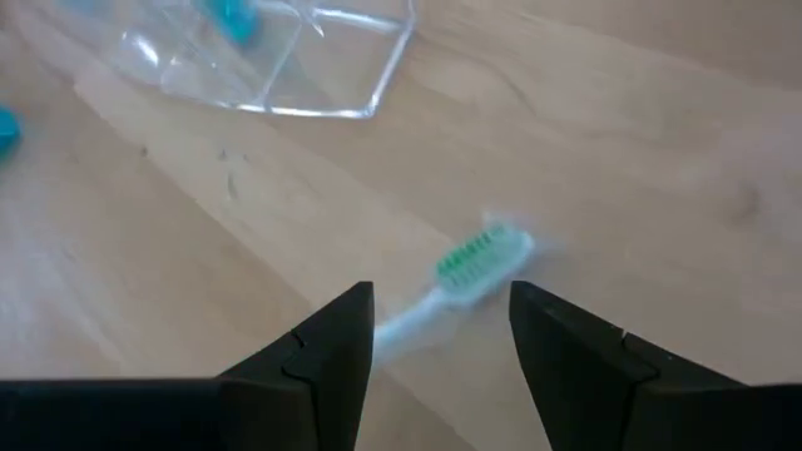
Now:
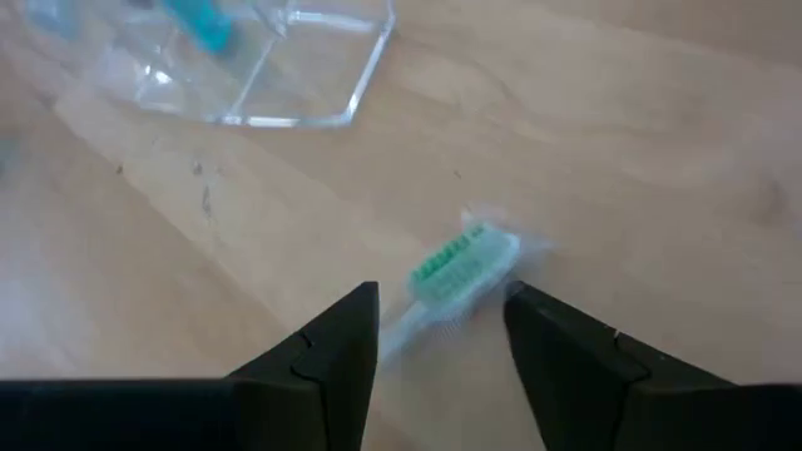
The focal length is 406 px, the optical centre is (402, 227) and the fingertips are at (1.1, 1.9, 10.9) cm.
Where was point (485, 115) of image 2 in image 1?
[501, 116]
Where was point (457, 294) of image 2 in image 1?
[477, 282]
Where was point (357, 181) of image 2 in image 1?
[379, 171]
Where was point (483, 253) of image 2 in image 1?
[502, 250]
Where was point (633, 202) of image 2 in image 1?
[633, 203]
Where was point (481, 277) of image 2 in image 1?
[499, 270]
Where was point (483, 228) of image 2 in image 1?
[502, 227]
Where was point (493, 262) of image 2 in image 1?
[510, 258]
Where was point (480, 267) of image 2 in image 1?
[498, 262]
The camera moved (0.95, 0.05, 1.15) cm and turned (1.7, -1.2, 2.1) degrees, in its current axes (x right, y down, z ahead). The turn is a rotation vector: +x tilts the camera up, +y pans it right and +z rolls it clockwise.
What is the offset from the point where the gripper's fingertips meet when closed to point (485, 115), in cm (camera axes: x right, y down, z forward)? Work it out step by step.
Match in image 1: (501, 116)
Lens distortion: small
With the camera's turn undone = (501, 116) rotated by (-1.7, 1.2, -2.1) degrees = (505, 125)
Parallax in x = 505 − 485 = 20 px
Pixels from centre = 505 − 402 = 103 px
Depth = (focal length × move right − pixels from centre × move ahead) / parallax = (406 × 0.95 − 103 × 1.15) / 20 = (385.7 − 118.45) / 20 = 267.25 / 20 = 13.4 cm
Right of the camera = (x − centre x) × depth / focal length = (485 − 402) × 13.4 / 406 = 2.7 cm
Down from the camera = (y − centre y) × depth / focal length = (115 − 227) × 13.4 / 406 = -3.7 cm
From the fingertips = (right, down, depth) − fingertips = (2.7, -3.7, 13.4) − (1.1, 1.9, 10.9) = (1.6, -5.6, 2.5) cm
If I closed now, would that point be between the fingertips? no
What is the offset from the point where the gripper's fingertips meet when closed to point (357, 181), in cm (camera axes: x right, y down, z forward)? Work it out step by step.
Match in image 1: (379, 171)
Lens distortion: small
With the camera's turn undone = (379, 171) rotated by (-1.7, 1.2, -2.1) degrees = (386, 184)
Parallax in x = 386 − 357 = 29 px
Pixels from centre = 386 − 402 = -16 px
Depth = (focal length × move right − pixels from centre × move ahead) / parallax = (406 × 0.95 − (-16) × 1.15) / 29 = (385.7 − (-18.4)) / 29 = 404.1 / 29 = 13.9 cm
Right of the camera = (x − centre x) × depth / focal length = (357 − 402) × 13.9 / 406 = -1.5 cm
Down from the camera = (y − centre y) × depth / focal length = (181 − 227) × 13.9 / 406 = -1.6 cm
From the fingertips = (right, down, depth) − fingertips = (-1.5, -1.6, 13.9) − (1.1, 1.9, 10.9) = (-2.6, -3.5, 3.0) cm
If I closed now, would that point be between the fingertips? no
